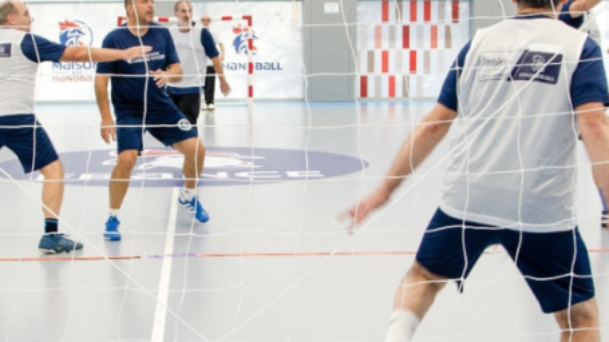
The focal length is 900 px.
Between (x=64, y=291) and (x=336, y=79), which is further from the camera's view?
(x=336, y=79)

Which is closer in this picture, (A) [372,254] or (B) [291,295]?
(B) [291,295]

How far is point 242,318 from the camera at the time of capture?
4487mm

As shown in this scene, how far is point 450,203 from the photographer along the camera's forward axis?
3.00 meters

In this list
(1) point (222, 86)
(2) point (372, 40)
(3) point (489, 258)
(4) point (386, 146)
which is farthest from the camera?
(2) point (372, 40)

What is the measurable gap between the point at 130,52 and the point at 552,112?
237 centimetres

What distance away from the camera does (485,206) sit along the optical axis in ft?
9.66

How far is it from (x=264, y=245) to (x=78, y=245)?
1258mm

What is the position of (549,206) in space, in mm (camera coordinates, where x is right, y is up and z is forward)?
(759, -110, 2903)

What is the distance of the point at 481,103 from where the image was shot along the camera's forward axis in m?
2.96

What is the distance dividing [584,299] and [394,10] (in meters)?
17.5

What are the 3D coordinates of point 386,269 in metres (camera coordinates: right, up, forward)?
(0.49, -0.60, 5.61)

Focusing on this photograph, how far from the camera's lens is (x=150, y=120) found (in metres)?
7.10

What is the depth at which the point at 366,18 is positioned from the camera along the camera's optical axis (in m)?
20.5

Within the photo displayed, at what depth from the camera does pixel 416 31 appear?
20.2 meters

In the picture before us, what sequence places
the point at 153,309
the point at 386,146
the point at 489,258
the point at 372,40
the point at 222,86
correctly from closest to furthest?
the point at 153,309 → the point at 489,258 → the point at 222,86 → the point at 386,146 → the point at 372,40

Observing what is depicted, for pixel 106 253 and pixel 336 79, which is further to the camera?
pixel 336 79

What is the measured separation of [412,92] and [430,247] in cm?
1875

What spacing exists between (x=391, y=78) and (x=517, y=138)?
18.2 meters

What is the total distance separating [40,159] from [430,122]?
378 cm

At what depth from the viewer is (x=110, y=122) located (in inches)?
255

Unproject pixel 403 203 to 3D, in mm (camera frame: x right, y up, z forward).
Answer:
(832, -277, 7795)

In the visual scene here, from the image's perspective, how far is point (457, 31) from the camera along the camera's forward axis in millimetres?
20611
